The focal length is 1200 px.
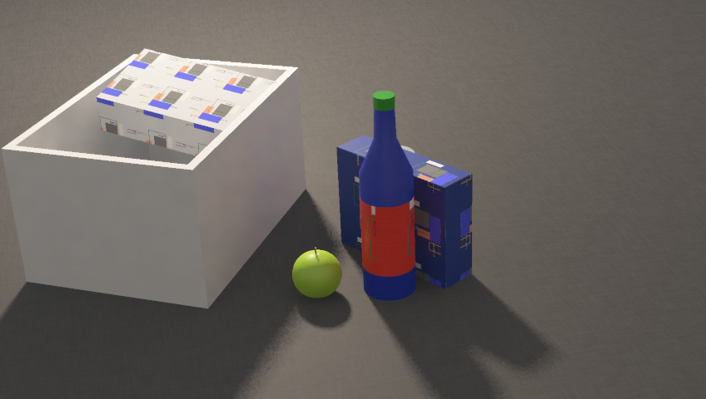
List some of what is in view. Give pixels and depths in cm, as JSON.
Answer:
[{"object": "box", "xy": [176, 100], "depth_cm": 184.3}]

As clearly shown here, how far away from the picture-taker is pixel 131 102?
1.834 meters

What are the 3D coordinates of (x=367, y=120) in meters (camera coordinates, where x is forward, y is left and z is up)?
(2.301, -0.028, 0.151)

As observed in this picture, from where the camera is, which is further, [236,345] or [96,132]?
[96,132]

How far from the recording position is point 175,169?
1.623 metres

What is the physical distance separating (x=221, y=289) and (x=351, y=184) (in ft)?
0.820

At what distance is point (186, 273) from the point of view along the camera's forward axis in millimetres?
1697

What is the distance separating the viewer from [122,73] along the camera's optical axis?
1.895 meters

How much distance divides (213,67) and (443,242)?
495 millimetres

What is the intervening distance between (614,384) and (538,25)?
140.9 centimetres

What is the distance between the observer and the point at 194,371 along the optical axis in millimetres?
1573

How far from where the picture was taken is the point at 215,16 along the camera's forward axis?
2.924m

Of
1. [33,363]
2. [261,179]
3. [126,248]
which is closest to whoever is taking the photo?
[33,363]

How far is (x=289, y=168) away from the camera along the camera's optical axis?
1962 mm

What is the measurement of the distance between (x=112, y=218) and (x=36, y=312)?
0.593ft

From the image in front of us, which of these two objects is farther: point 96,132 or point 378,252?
point 96,132

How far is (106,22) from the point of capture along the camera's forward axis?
2.918 metres

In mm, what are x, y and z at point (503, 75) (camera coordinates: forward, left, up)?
(2489, -312, 259)
